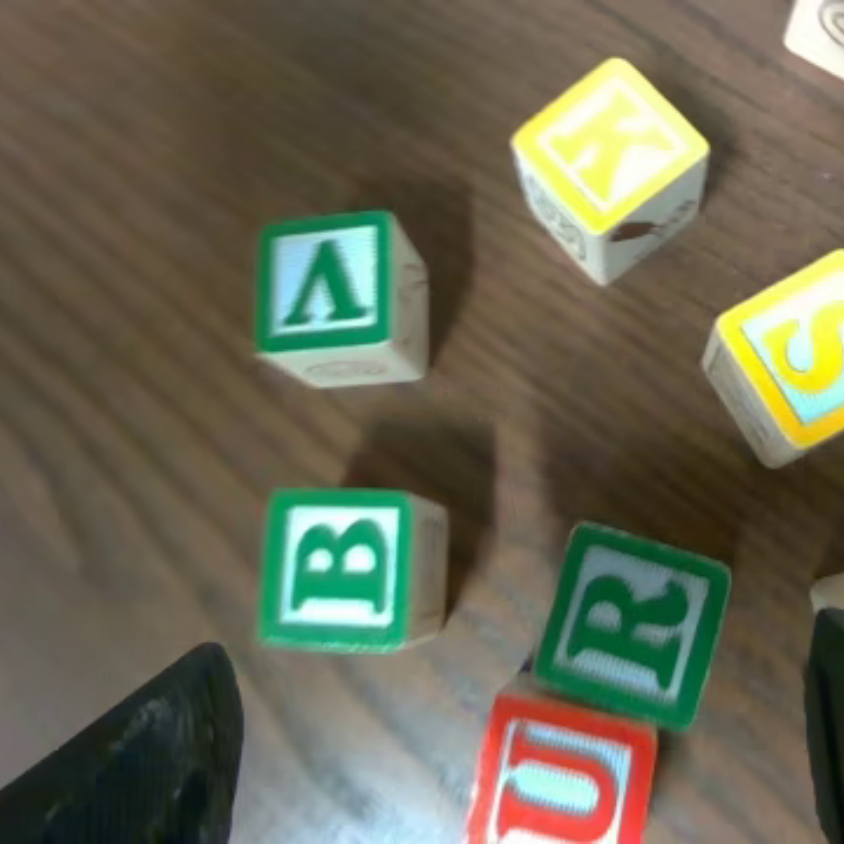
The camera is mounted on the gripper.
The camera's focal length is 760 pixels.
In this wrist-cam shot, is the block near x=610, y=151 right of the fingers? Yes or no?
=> yes
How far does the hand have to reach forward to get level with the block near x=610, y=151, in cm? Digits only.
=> 9.2
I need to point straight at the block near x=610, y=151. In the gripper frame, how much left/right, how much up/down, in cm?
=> right 2.2 and up 5.6
